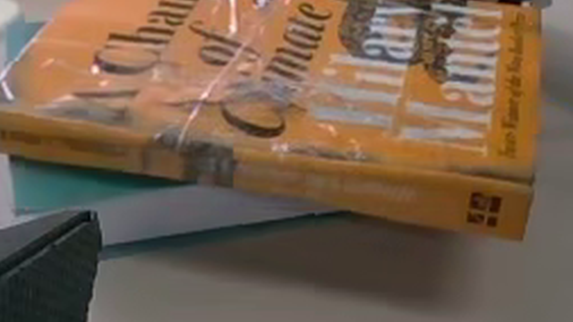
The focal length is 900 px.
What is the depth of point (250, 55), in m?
0.412
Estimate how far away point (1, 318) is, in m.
0.075
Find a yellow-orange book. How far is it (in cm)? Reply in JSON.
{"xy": [388, 103], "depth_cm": 38.6}
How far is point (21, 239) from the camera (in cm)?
8.5
